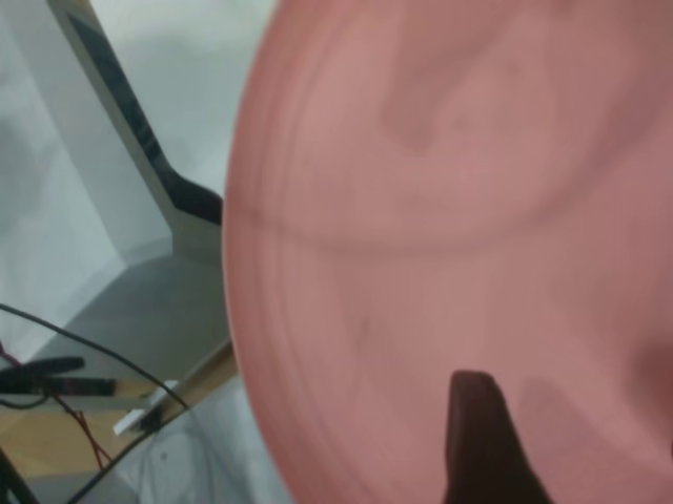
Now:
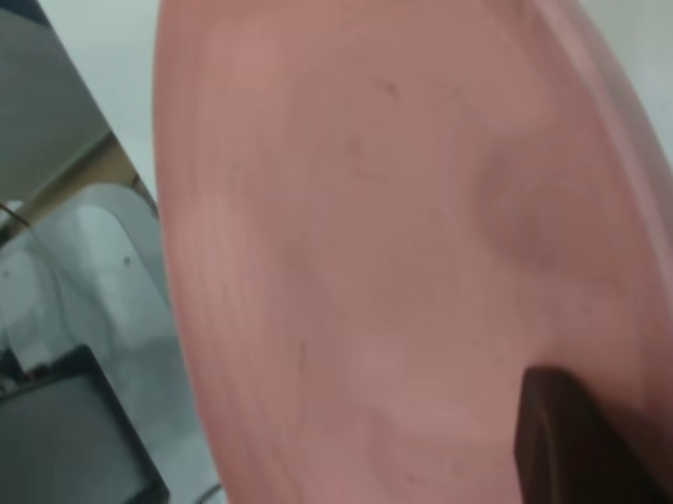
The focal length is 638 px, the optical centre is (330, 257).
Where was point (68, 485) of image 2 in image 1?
out of view
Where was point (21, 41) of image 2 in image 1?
[195, 240]
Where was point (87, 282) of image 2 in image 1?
[238, 467]
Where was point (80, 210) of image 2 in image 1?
[237, 393]
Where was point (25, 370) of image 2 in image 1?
out of view
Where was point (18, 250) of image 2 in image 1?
[176, 431]
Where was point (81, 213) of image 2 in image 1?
[237, 397]
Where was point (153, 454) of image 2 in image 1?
out of view
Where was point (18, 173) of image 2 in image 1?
[178, 356]
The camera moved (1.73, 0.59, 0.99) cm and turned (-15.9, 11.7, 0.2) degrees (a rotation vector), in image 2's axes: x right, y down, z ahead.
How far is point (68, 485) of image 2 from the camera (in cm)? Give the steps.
In image 1: out of view, so can't triangulate
Depth by eye ≈ 60.3 cm
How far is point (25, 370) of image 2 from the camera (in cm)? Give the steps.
In image 1: out of view, so can't triangulate
Depth by eye ≈ 74.8 cm
